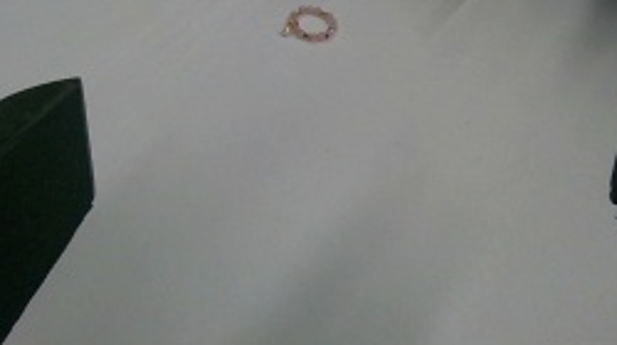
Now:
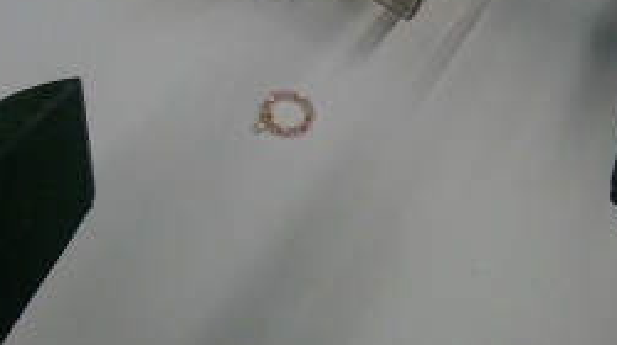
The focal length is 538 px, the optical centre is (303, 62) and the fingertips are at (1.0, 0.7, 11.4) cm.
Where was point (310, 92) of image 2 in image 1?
[334, 10]
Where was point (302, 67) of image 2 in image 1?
out of view
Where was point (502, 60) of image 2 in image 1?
[512, 6]
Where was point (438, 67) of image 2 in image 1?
[452, 5]
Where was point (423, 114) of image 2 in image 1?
[436, 39]
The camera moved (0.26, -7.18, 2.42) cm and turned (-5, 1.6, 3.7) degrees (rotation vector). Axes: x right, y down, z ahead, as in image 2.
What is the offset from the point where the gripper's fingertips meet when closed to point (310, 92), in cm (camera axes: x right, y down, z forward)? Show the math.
Match in image 1: (334, 10)
Lens distortion: small
Corrected for the turn = (334, 10) rotated by (5, -1.6, -3.7) degrees = (314, -39)
Shift in y = -39 - 92 = -131 px
Pixels from centre = -39 - 62 = -101 px
Depth = (focal length * move down - pixels from centre * move ahead) / shift = (538 * (-7.18) - (-101) * 2.42) / (-131) = (-3862.84 - (-244.42)) / (-131) = -3618.42 / (-131) = 27.6 cm
Right of the camera = (x - centre x) * depth / focal length = (310 - 303) * 27.6 / 538 = 0.4 cm
Down from the camera = (y - centre y) * depth / focal length = (92 - 62) * 27.6 / 538 = 1.5 cm
Offset = (right, down, depth) - fingertips = (0.4, 1.5, 27.6) - (1.0, 0.7, 11.4) = (-0.6, 0.8, 16.2) cm
Between the fingers? no
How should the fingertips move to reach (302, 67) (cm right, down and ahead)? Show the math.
Match in image 1: out of view, so can't triangulate
Estimated depth ~ 29.2 cm
Right of the camera = (x - centre x) * depth / focal length = (302 - 303) * 29.2 / 538 = -0.1 cm
Down from the camera = (y - centre y) * depth / focal length = (67 - 62) * 29.2 / 538 = 0.3 cm
Offset = (right, down, depth) - fingertips = (-0.1, 0.3, 29.2) - (1.0, 0.7, 11.4) = (-1.1, -0.4, 17.8) cm
Between the fingers? no
